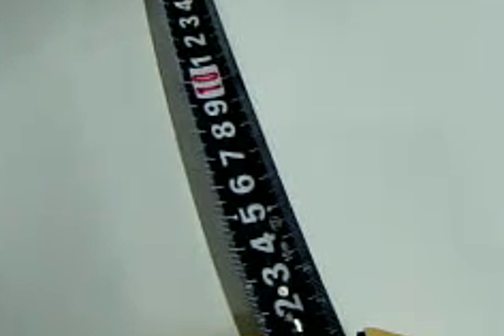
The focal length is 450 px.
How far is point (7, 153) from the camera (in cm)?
13.4
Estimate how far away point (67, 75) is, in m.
0.15
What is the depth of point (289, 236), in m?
0.13
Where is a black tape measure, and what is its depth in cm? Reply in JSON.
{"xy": [265, 268], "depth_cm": 12.4}
